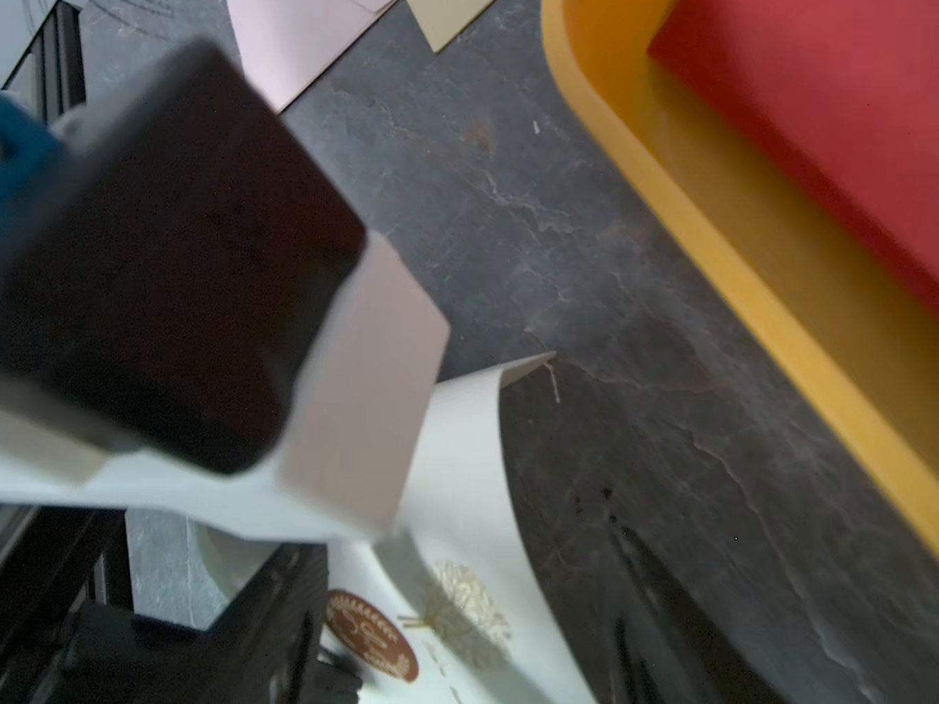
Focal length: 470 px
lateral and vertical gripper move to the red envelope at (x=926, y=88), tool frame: right 0.100 m / up 0.079 m
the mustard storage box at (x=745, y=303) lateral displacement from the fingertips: right 0.047 m
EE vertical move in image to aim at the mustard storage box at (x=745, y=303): up
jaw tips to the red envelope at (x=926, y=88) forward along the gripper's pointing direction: 0.046 m
